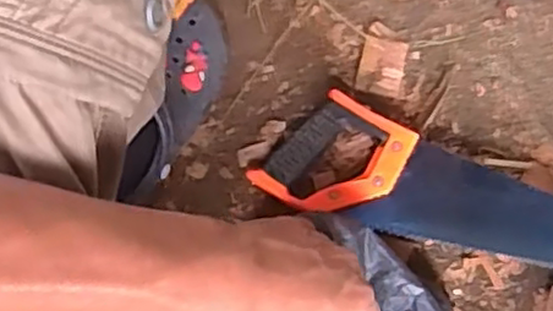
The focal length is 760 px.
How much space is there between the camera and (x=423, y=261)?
27.78 inches

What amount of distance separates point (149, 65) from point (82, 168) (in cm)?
6.3

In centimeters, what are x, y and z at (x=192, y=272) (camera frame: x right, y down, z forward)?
(-3.8, 5.4, 34.8)

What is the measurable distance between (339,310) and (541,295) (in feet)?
1.188

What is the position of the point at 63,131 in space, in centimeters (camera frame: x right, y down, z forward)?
(-9.5, -1.1, 34.5)

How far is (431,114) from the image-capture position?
0.736 metres

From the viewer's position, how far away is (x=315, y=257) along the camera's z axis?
0.403m

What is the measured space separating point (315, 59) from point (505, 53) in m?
0.191

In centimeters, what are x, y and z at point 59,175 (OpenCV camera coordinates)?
(-9.7, 0.9, 34.4)

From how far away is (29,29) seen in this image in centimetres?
32.1

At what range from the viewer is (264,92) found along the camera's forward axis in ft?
2.502

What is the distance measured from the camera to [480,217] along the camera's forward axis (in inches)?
26.65

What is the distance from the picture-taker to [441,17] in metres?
0.756

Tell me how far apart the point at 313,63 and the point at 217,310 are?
1.448 ft

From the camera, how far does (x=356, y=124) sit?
734 millimetres

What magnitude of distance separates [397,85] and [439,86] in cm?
4.3

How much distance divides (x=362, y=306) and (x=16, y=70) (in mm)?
218

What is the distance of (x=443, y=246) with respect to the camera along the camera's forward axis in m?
0.712
